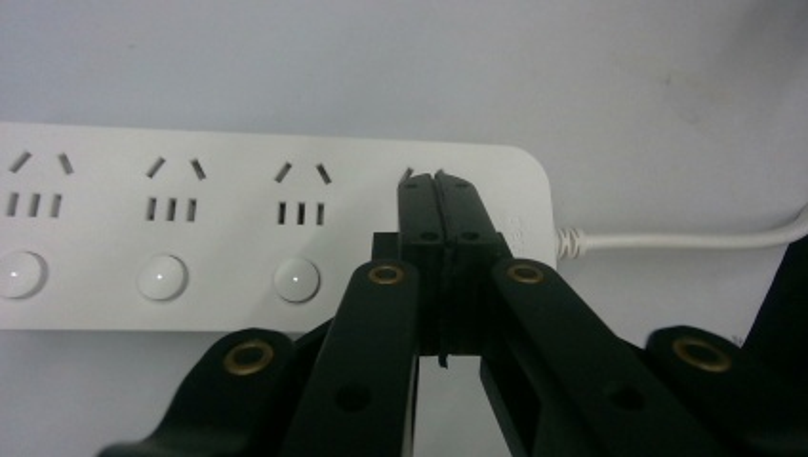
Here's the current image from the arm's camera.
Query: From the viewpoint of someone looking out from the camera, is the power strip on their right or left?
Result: left
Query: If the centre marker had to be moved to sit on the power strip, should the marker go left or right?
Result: left
